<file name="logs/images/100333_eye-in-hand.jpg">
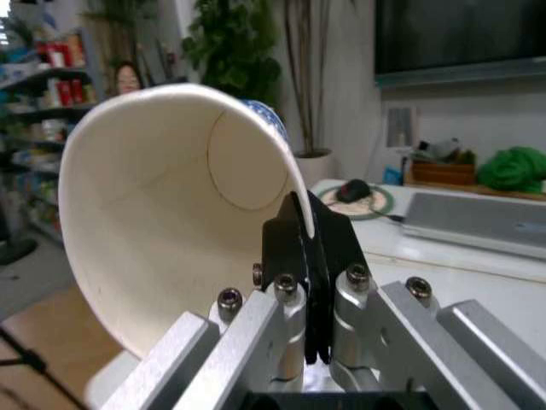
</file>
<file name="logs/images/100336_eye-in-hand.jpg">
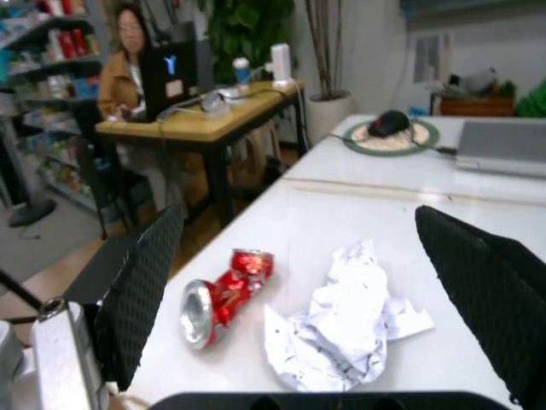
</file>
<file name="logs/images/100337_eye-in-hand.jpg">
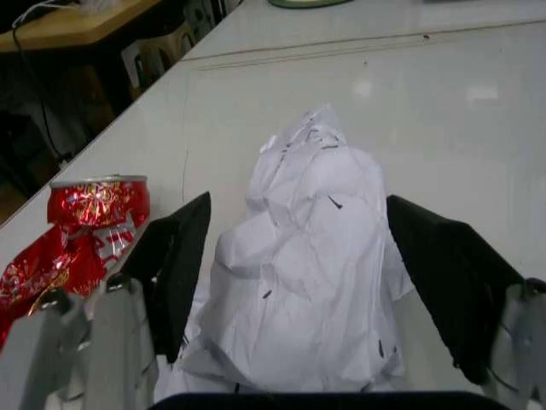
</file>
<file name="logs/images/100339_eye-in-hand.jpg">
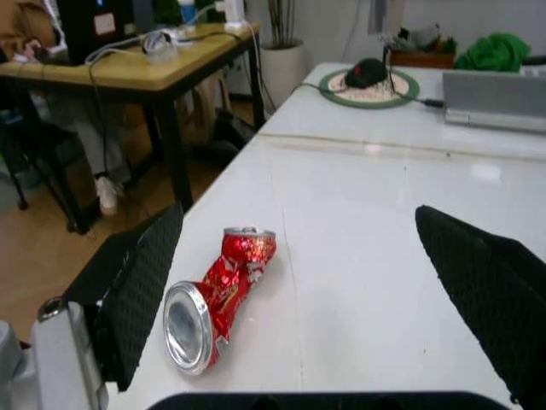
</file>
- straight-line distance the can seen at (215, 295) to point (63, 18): 4.1 feet
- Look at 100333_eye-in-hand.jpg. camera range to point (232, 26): 8.0 feet
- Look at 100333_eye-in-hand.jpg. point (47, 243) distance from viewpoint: 9.5 feet
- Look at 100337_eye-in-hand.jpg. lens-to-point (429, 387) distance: 0.4 feet
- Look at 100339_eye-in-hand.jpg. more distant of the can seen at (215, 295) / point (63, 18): point (63, 18)
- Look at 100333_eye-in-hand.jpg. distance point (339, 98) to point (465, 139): 3.4 feet
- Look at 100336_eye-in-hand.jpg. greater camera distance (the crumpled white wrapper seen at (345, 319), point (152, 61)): point (152, 61)
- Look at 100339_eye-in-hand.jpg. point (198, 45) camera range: 3.9 feet
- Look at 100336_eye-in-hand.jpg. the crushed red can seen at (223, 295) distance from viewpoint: 1.0 feet
